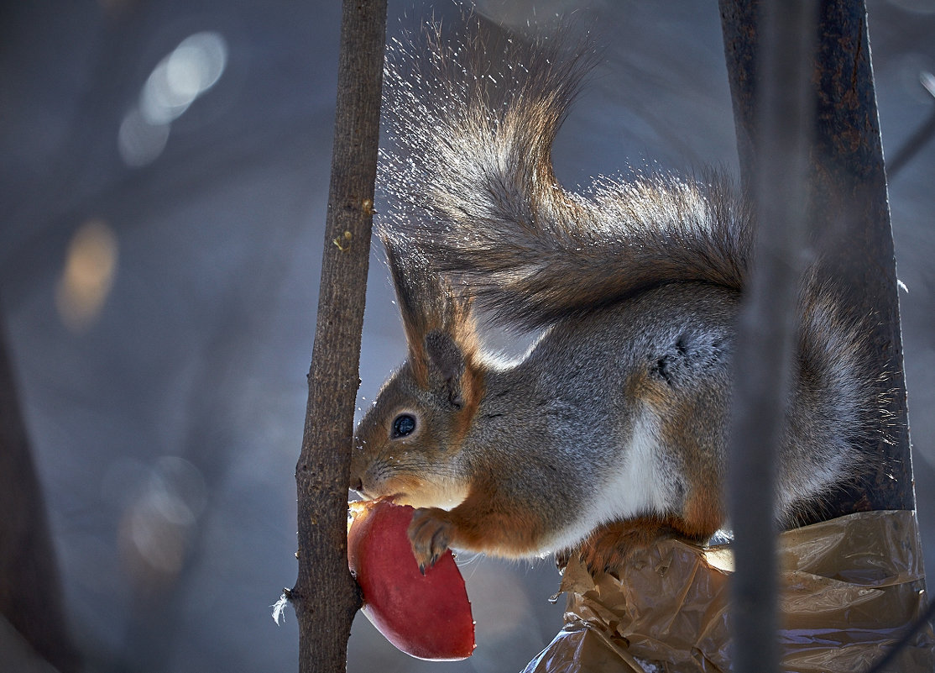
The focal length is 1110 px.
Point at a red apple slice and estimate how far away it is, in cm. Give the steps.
Pixel: (406, 588)
Edges: (352, 503), (457, 659)
Size in the image = √((457 − 352)² + (659 − 503)²) = 188 px
True size ≈ 6.0 cm
Depth = focal length × true size ÷ size in the image = 1110 × 6.0 ÷ 188 = 35.4 cm
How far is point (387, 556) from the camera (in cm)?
36.1
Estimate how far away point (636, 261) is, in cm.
43.2
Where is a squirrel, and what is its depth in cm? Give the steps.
Pixel: (592, 321)
Edges: (387, 63), (716, 531)
Size in the image = √((716 − 387)² + (531 − 63)²) = 572 px
True size ≈ 21.9 cm
Depth = focal length × true size ÷ size in the image = 1110 × 21.9 ÷ 572 = 42.5 cm
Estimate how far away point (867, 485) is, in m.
0.402
